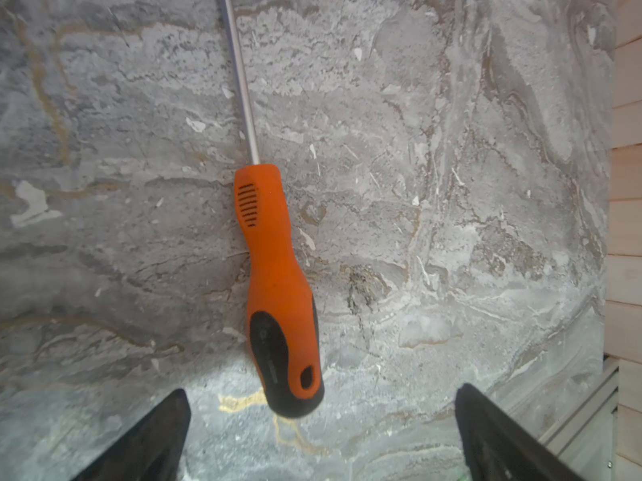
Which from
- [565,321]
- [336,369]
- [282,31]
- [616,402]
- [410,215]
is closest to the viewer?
[282,31]

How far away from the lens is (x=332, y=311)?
148 millimetres

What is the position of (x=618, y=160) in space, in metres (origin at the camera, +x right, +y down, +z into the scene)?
(0.410, -0.103, 0.369)

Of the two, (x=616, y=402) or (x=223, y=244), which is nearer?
(x=223, y=244)

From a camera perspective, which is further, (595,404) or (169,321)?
(595,404)

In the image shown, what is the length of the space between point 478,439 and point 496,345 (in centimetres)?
18.2

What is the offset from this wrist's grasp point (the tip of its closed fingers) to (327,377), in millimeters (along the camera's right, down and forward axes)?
(3, 19, 56)

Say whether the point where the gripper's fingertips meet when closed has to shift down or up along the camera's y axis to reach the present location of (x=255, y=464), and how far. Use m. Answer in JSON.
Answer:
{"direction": "down", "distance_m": 0.051}

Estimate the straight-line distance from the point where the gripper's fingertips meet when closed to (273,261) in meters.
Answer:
0.051

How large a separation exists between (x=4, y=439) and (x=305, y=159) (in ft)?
0.487

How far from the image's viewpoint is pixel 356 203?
0.151 metres

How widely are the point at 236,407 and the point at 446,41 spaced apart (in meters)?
0.236

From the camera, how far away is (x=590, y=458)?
345mm

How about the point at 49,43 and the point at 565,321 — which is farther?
the point at 565,321

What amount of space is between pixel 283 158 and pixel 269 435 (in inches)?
5.07

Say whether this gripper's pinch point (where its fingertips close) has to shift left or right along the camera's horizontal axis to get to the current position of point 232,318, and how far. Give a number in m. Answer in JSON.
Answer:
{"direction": "left", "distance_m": 0.040}

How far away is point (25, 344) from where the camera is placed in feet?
0.303

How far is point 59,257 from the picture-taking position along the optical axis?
3.74 inches

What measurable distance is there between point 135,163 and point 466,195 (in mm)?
200

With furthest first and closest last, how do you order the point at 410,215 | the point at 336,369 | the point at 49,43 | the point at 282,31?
the point at 410,215
the point at 336,369
the point at 282,31
the point at 49,43

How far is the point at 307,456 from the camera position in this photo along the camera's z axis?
0.146m

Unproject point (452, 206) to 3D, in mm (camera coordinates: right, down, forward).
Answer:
(93, -22, 190)

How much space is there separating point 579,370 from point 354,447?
12.79 inches

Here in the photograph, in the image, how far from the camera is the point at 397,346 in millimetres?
172

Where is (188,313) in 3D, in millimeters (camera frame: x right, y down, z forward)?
(-56, 29, 115)

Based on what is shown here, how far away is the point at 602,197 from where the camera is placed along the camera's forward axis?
315 millimetres

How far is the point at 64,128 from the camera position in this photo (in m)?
0.094
